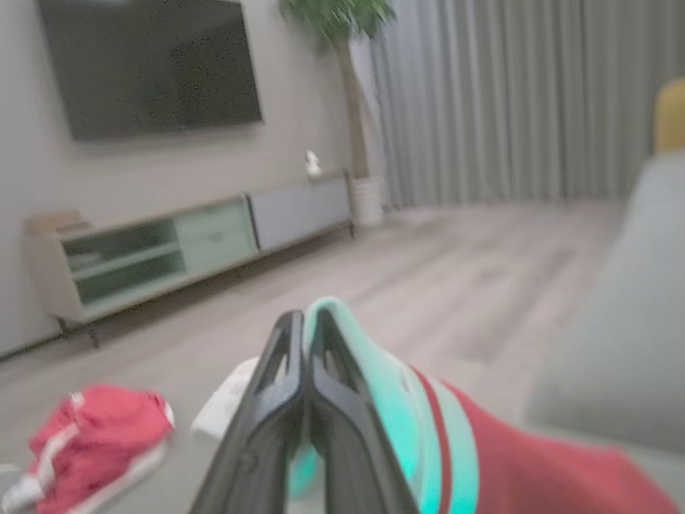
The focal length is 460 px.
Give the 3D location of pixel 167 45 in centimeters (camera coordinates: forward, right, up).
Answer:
(232.7, -89.4, 108.0)

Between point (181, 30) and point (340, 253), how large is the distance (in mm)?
1513

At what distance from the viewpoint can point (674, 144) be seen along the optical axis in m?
2.350

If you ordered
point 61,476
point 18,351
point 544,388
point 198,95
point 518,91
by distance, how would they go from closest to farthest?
1. point 61,476
2. point 544,388
3. point 18,351
4. point 198,95
5. point 518,91

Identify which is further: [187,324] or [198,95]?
[198,95]

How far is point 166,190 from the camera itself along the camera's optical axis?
240.2cm

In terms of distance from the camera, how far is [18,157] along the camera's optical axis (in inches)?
72.68

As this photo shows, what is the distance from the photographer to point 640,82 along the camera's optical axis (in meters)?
3.021

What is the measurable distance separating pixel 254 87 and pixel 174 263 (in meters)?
1.280

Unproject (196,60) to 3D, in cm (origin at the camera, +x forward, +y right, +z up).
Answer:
(246.8, -79.0, 105.9)

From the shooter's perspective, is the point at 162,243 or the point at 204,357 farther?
the point at 162,243

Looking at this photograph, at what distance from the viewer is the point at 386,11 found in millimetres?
3190

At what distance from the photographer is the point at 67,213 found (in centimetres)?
191.1

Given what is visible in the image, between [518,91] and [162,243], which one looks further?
[518,91]

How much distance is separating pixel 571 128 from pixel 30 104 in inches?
127.24

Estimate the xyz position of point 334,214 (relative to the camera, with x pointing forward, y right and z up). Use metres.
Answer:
(3.049, -0.060, 0.275)

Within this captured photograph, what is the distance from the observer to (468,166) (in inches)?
148.87

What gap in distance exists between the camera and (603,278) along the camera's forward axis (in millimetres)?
779

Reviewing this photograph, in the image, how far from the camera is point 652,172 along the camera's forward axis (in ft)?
6.040

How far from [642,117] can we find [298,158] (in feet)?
7.249

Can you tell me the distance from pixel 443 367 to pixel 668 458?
3.088 feet

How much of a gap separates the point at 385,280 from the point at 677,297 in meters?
1.551

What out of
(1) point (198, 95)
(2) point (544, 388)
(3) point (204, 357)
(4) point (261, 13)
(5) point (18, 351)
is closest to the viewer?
(2) point (544, 388)
